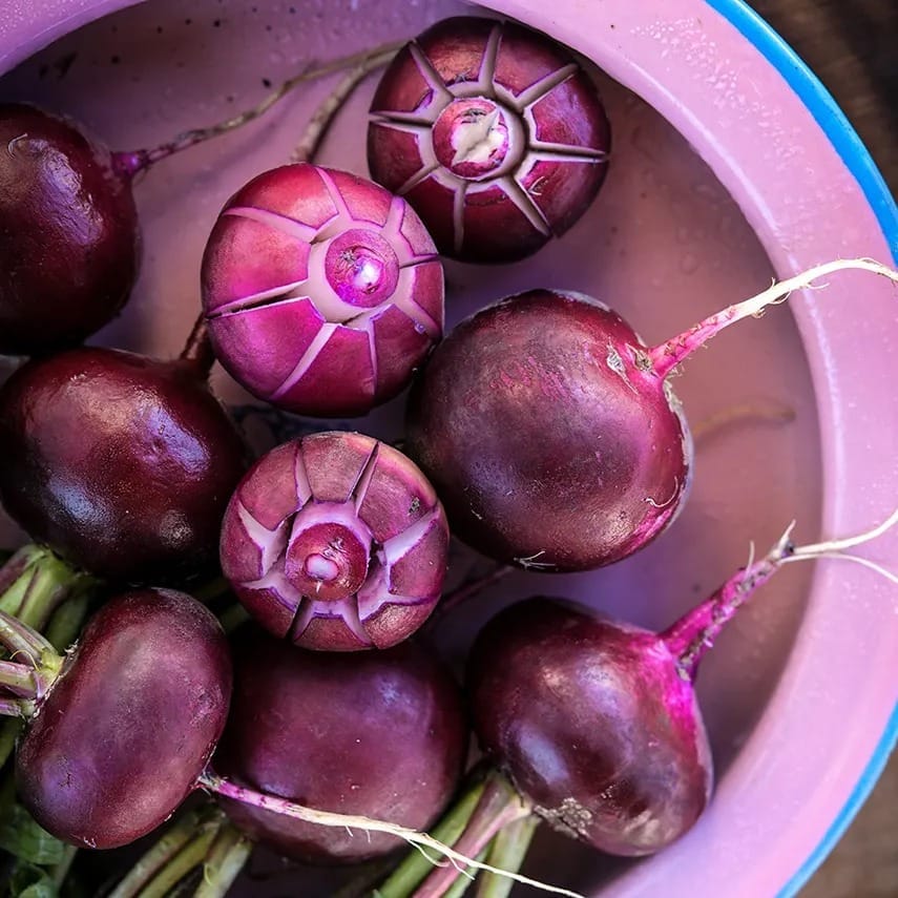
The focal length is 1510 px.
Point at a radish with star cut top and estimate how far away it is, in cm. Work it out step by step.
Pixel: (321, 291)
Edges: (260, 175), (380, 402)
Size in pixels = √((380 - 260)² + (402 - 175)²) = 257 px
True size ≈ 3.6 cm
Depth = focal length · true size / size in pixels = 1510 · 3.6 / 257 = 21.2 cm
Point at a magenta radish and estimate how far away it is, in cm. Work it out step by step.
Pixel: (346, 742)
Edges: (222, 737), (465, 746)
Size in pixels = √((465 - 222)² + (746 - 737)²) = 243 px
True size ≈ 3.7 cm
Depth = focal length · true size / size in pixels = 1510 · 3.7 / 243 = 23.0 cm
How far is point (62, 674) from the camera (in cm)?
21.3
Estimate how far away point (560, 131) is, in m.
0.226
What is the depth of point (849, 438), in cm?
23.5
